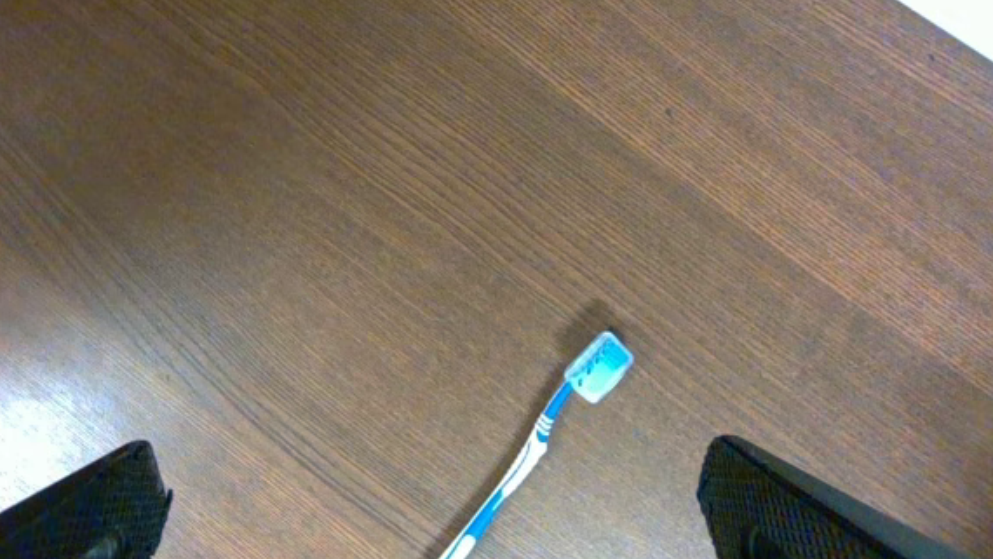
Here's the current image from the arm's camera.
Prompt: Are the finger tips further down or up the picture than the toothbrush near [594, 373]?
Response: down

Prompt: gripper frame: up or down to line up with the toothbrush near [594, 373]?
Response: down

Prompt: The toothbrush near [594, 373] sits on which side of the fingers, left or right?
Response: right

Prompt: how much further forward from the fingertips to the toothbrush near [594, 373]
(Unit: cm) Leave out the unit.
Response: 18.8

